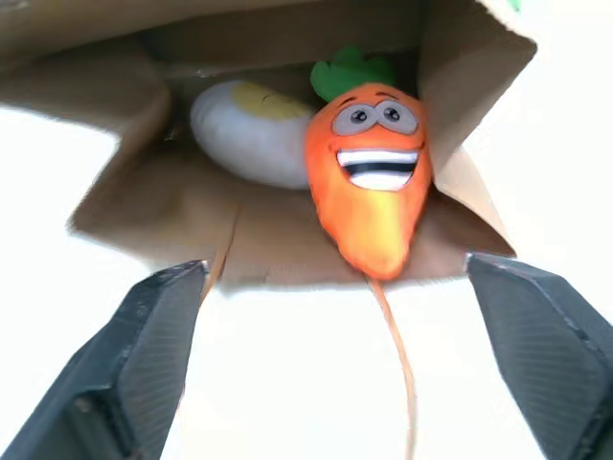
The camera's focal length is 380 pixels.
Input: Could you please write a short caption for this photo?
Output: A smiling carrot toy peeks out of an open cardboard box beside a white and yellow toy.
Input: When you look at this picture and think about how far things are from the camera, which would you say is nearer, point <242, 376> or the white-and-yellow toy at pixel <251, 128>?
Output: It's point <242, 376>.
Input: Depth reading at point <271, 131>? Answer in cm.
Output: It's roughly 20.8cm from the lens.
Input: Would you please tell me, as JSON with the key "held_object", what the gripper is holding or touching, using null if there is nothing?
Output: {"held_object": null}
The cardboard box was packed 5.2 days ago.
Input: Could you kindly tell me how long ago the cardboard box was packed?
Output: The cardboard box was packed 5.2 days ago.
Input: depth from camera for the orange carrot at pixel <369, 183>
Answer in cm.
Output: About 16.6cm.
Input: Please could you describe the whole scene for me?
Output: An open brown cardboard box sits on a bright white surface, with a grinning orange carrot toy and a white and yellow toy inside it. Thin orange-brown strings trail from the box towards the viewer. Two dark gripper fingers reach in from the lower left and lower right, spread apart.
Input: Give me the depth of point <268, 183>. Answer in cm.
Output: Somewhere near 22.2cm.
